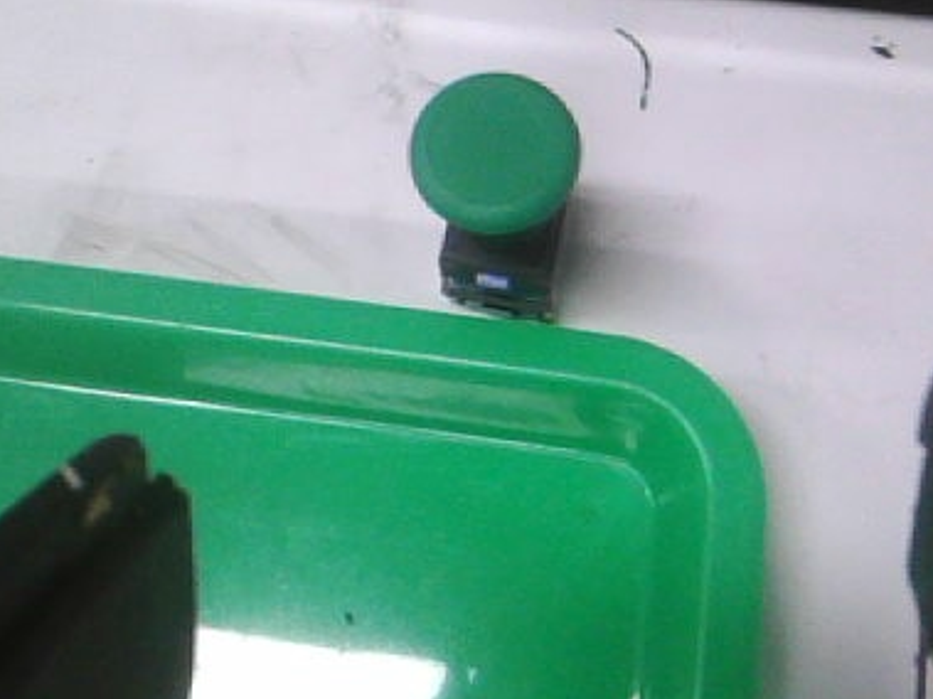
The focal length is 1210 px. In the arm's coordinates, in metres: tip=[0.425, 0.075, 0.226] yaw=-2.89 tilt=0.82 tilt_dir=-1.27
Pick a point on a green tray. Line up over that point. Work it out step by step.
Green tray: at (481, 532)
Spot straight below the gripper: (595, 682)
Offset right in the picture: about -0.027 m
Offset up in the picture: about 0.035 m
Picture right, in the arm's axes = (cos(yaw), sin(yaw)) = (cos(-2.89), sin(-2.89)) = (-0.969, -0.249)
Picture up, in the arm's axes = (-sin(yaw), cos(yaw)) = (0.249, -0.969)
Move = offset right * picture right + offset up * picture up = -0.027 * (-0.969, -0.249) + 0.035 * (0.249, -0.969) = (0.035, -0.027) m
Target = tip + move = (0.425, 0.075) + (0.035, -0.027) = (0.460, 0.048) m
Length of the move = sqrt(0.035^2 + (-0.027)^2) = 0.044 m
Lined up before the move (within 0.02 m)? 0.044 >= 0.02, so no
